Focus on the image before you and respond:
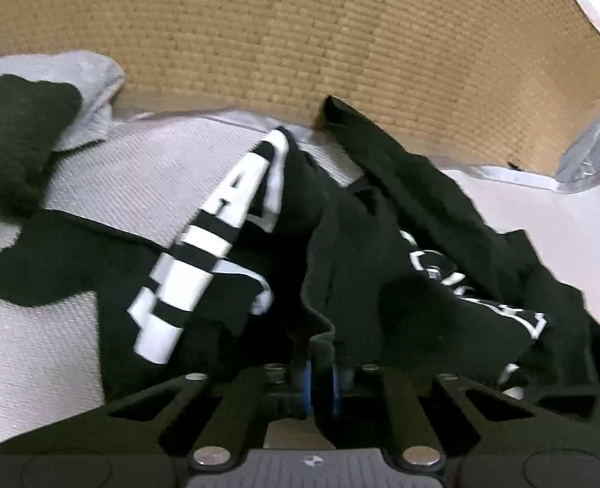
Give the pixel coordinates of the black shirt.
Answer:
[209, 252]

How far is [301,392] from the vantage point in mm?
89

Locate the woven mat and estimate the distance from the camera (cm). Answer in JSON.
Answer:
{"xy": [324, 31], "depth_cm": 36.9}

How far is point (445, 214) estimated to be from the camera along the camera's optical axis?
34.2 cm

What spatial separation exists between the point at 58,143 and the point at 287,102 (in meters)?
0.267

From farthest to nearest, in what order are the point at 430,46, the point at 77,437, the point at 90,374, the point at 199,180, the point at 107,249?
1. the point at 430,46
2. the point at 199,180
3. the point at 107,249
4. the point at 90,374
5. the point at 77,437

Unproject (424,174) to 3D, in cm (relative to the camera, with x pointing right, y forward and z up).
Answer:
(13.4, 36.2, 7.6)

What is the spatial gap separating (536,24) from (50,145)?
618 millimetres

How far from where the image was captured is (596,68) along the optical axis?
0.396 m

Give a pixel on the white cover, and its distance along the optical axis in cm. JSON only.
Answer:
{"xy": [37, 377], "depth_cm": 15.8}

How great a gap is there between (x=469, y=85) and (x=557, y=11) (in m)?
0.216

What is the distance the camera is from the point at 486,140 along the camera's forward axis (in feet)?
1.527

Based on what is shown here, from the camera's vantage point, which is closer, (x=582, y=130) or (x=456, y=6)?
(x=456, y=6)

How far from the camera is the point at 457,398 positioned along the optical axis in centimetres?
6.9

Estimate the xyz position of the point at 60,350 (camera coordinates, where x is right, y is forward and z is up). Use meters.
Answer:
(-0.149, 0.175, -0.062)

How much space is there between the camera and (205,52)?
1.196 feet

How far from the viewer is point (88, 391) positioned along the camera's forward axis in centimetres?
16.5

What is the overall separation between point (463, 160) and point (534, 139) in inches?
5.79

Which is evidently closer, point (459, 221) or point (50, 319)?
point (50, 319)

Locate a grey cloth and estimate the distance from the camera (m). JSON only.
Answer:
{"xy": [84, 75], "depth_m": 0.279}

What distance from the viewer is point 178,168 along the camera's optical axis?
0.316 meters
